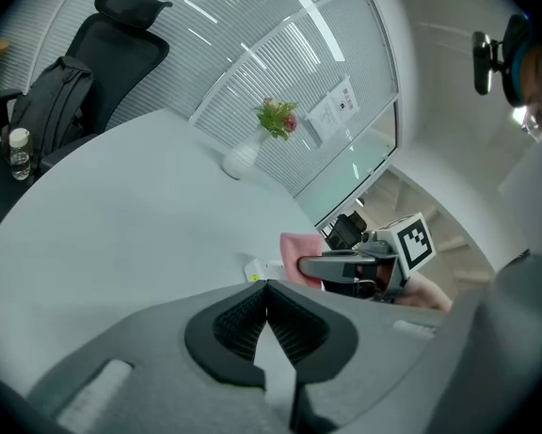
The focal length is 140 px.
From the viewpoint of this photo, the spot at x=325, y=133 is 1.0 m away.
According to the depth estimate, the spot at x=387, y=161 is 1.8 m from the camera.
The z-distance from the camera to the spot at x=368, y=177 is 1.9 m.
